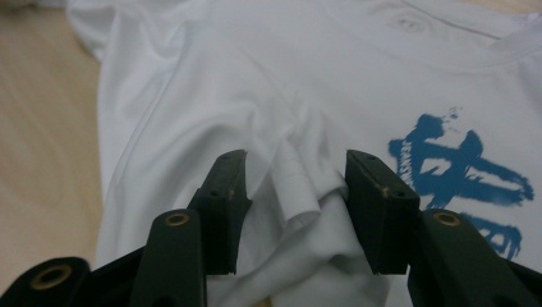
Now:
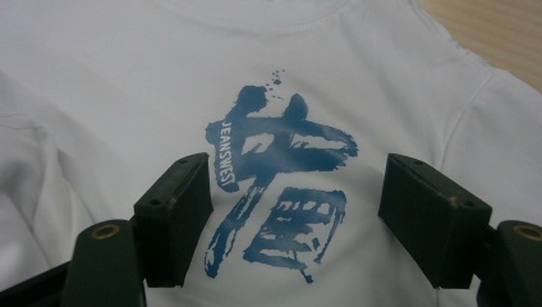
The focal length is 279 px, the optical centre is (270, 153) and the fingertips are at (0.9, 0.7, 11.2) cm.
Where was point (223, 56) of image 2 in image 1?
[404, 85]
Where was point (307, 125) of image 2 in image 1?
[482, 162]
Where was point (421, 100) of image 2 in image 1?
out of view
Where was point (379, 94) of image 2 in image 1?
out of view
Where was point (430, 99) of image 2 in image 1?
out of view
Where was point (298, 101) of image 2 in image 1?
[473, 138]
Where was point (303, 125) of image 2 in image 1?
[478, 161]
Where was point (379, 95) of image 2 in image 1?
out of view
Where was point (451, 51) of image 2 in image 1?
out of view
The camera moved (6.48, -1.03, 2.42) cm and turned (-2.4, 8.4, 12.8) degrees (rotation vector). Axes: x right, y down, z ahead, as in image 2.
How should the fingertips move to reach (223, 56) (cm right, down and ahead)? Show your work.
In image 1: (404, 85)
Lens distortion: small
Corrected for the turn = (404, 85) rotated by (2.4, -8.4, -12.8) degrees = (340, 54)
Parallax in x = 340 - 223 = 117 px
Pixels from centre = 340 - 270 = 70 px
Depth = (focal length · move right - pixels from centre · move ahead) / parallax = (279 · 6.48 - 70 · 2.42) / 117 = (1807.92 - 169.4) / 117 = 1638.52 / 117 = 14.0 cm
Right of the camera = (x - centre x) · depth / focal length = (223 - 270) · 14.0 / 279 = -2.4 cm
Down from the camera = (y - centre y) · depth / focal length = (56 - 153) · 14.0 / 279 = -4.9 cm
Offset = (right, down, depth) - fingertips = (-2.4, -4.9, 14.0) - (0.9, 0.7, 11.2) = (-3.3, -5.6, 2.8) cm
Between the fingers? no
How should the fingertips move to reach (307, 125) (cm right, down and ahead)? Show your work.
In image 1: (482, 162)
Lens distortion: small
Corrected for the turn = (482, 162) rotated by (2.4, -8.4, -12.8) degrees = (420, 111)
Parallax in x = 420 - 307 = 113 px
Pixels from centre = 420 - 270 = 150 px
Depth = (focal length · move right - pixels from centre · move ahead) / parallax = (279 · 6.48 - 150 · 2.42) / 113 = (1807.92 - 363) / 113 = 1444.92 / 113 = 12.8 cm
Right of the camera = (x - centre x) · depth / focal length = (307 - 270) · 12.8 / 279 = 1.7 cm
Down from the camera = (y - centre y) · depth / focal length = (125 - 153) · 12.8 / 279 = -1.3 cm
Offset = (right, down, depth) - fingertips = (1.7, -1.3, 12.8) - (0.9, 0.7, 11.2) = (0.8, -2.0, 1.6) cm
Between the fingers? no
